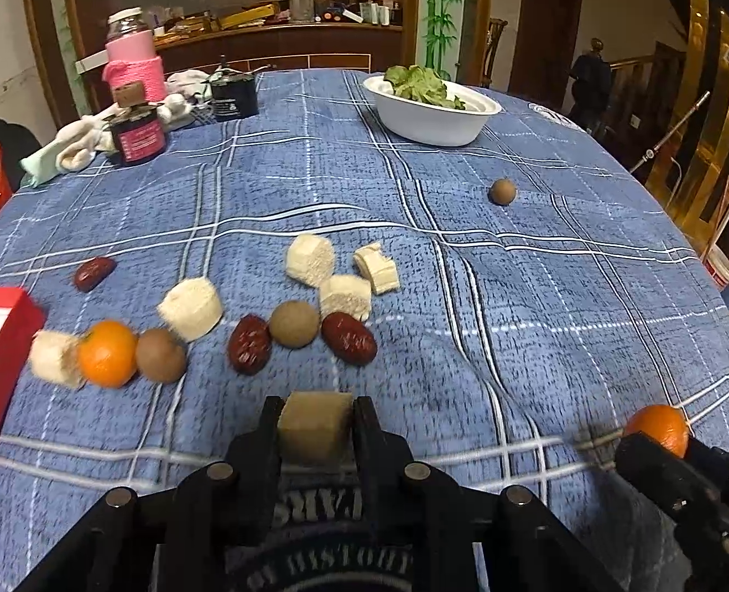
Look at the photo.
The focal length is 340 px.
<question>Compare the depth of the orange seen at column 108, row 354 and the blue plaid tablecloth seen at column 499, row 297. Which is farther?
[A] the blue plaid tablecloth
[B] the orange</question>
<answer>[A] the blue plaid tablecloth</answer>
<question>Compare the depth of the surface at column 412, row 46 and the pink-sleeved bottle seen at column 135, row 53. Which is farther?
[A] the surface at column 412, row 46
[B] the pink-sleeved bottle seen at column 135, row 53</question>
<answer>[A] the surface at column 412, row 46</answer>
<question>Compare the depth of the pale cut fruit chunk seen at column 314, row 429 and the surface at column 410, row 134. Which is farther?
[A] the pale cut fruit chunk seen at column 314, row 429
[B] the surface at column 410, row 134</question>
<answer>[B] the surface at column 410, row 134</answer>
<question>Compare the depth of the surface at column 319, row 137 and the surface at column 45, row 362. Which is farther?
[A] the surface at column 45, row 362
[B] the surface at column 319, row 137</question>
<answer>[B] the surface at column 319, row 137</answer>
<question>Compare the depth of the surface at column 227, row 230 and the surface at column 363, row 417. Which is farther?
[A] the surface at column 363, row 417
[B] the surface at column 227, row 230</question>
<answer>[B] the surface at column 227, row 230</answer>
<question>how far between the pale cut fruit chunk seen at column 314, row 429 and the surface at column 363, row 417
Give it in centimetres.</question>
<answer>1.6 centimeters</answer>
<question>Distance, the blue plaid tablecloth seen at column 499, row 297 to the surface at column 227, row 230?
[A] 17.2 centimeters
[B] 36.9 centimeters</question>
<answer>[A] 17.2 centimeters</answer>
